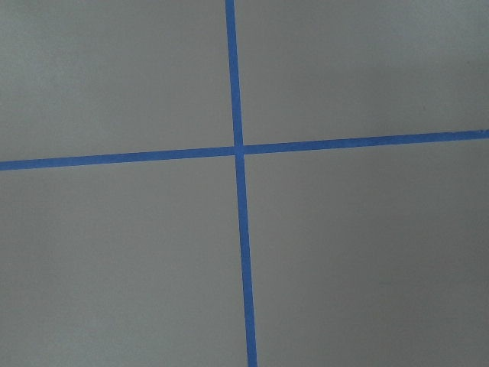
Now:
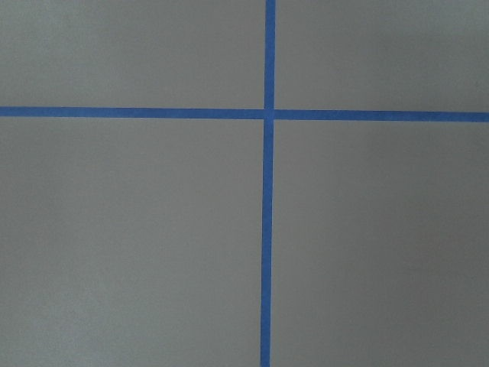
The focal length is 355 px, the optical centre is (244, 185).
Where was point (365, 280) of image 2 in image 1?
[341, 297]
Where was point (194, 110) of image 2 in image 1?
[171, 152]
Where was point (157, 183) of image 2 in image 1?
[141, 221]
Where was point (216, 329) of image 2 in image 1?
[205, 355]
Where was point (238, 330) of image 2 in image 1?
[226, 355]
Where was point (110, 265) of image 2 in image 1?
[101, 301]
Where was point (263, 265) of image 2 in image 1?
[244, 290]
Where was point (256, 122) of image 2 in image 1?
[228, 158]
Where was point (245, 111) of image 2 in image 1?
[217, 149]
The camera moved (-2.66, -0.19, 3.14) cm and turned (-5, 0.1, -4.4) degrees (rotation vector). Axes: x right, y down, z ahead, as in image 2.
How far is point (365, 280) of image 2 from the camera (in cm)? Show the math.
In image 1: (341, 297)
Lens distortion: small
Corrected for the turn = (341, 297) rotated by (5, -0.1, 4.4) degrees = (331, 271)
Shift in x = 331 − 365 = -34 px
Pixels from centre = 331 − 244 = 87 px
Depth = (focal length × move right − pixels from centre × move ahead) ÷ shift = (355 × (-2.66) − 87 × 3.14) ÷ (-34) = (-944.3 − 273.18) ÷ (-34) = -1217.48 ÷ (-34) = 35.8 cm
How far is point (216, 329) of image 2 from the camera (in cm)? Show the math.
In image 1: (205, 355)
Lens distortion: small
Corrected for the turn = (205, 355) rotated by (5, -0.1, 4.4) degrees = (194, 315)
Shift in x = 194 − 216 = -22 px
Pixels from centre = 194 − 244 = -50 px
Depth = (focal length × move right − pixels from centre × move ahead) ÷ shift = (355 × (-2.66) − (-50) × 3.14) ÷ (-22) = (-944.3 − (-157)) ÷ (-22) = -787.3 ÷ (-22) = 35.8 cm
